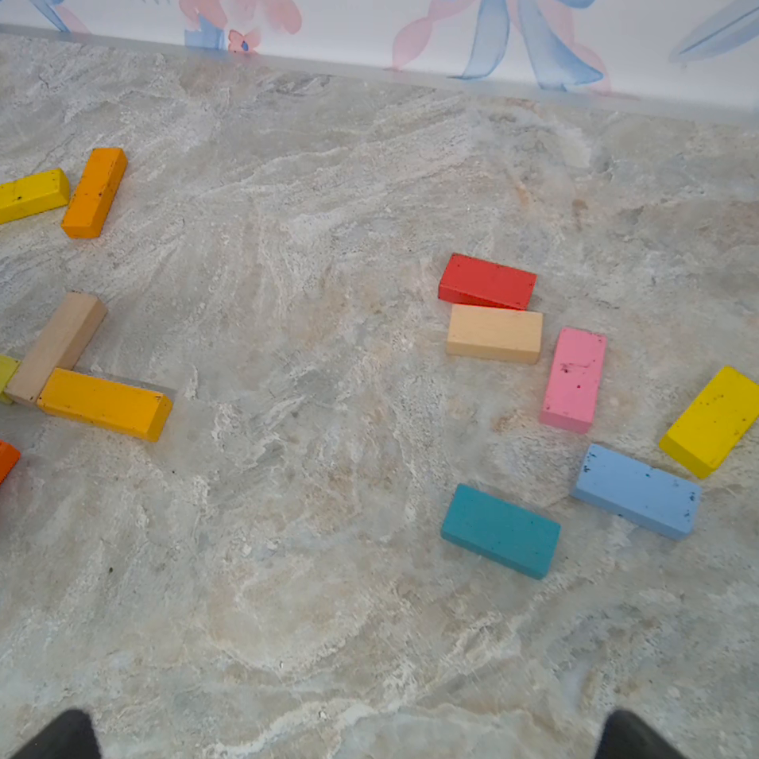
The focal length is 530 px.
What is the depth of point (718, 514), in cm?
30.3
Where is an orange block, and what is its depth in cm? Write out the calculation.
Location: (95, 194)
Edge pixels: (77, 239), (112, 148)
Size in pixels = √((112 − 77)² + (239 − 148)²) = 97 px
Real size ≈ 8.8 cm
Distance = focal length × real size ÷ size in pixels = 530 × 8.8 ÷ 97 = 48.1 cm
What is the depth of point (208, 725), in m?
0.289
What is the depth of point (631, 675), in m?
0.275
